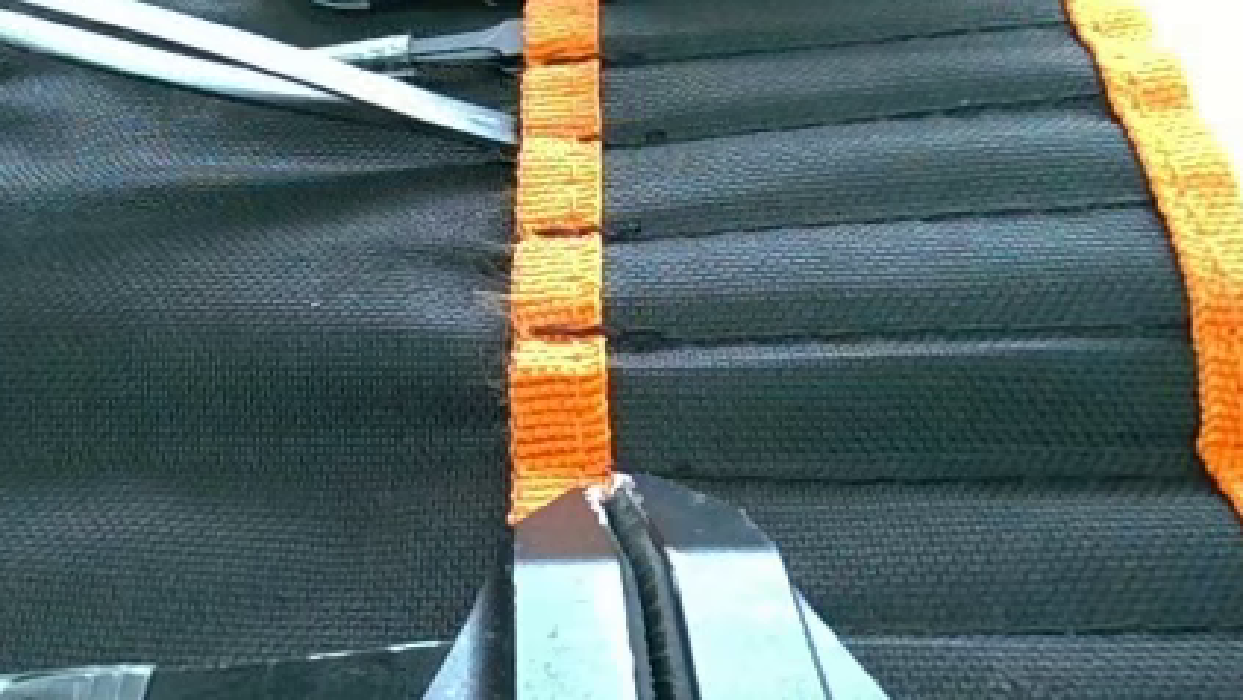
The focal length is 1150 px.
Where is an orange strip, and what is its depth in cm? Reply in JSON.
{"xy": [562, 380], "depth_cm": 12.2}
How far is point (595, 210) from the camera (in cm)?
13.7
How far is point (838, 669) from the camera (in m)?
0.069
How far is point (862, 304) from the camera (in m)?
0.124
